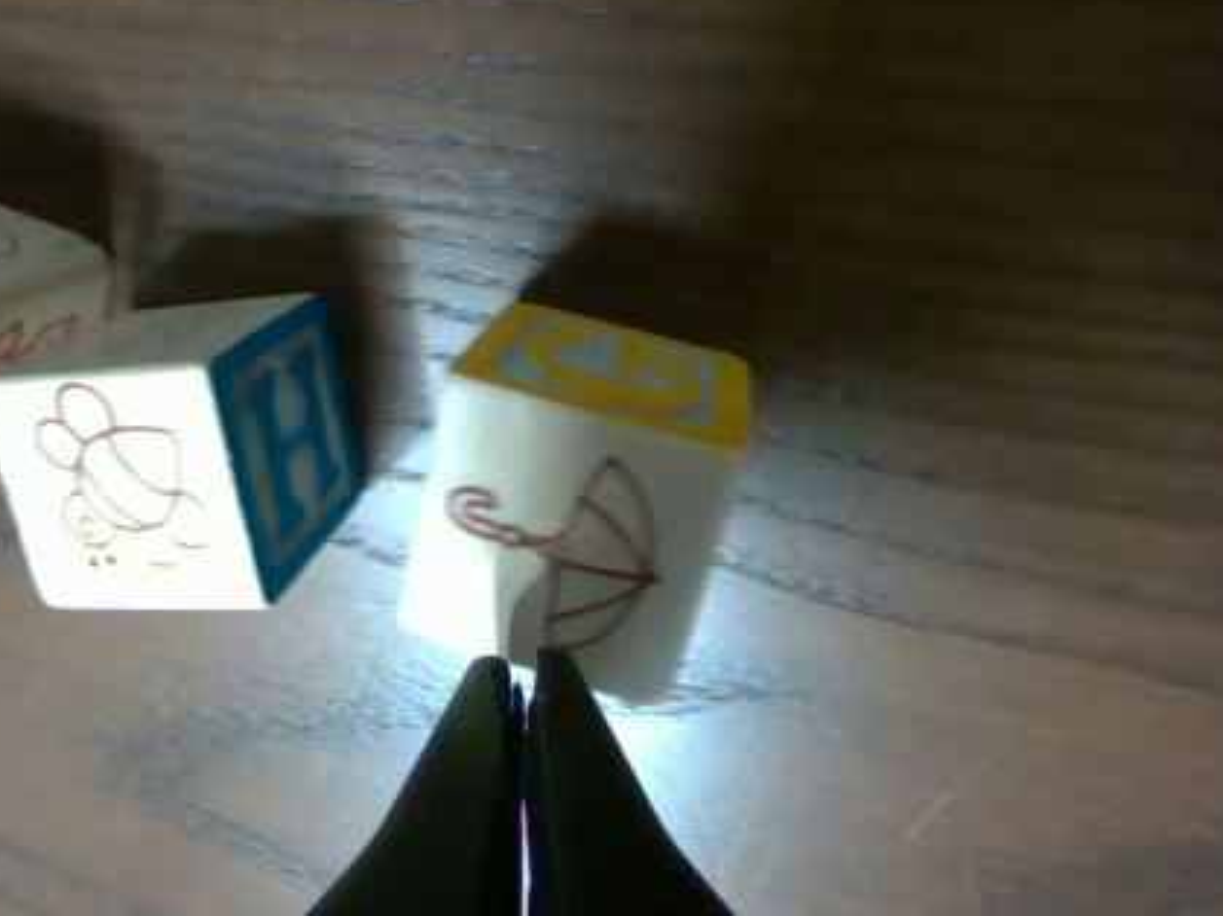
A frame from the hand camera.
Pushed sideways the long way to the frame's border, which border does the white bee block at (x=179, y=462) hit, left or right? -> right
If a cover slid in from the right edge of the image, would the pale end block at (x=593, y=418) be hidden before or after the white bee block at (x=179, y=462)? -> before
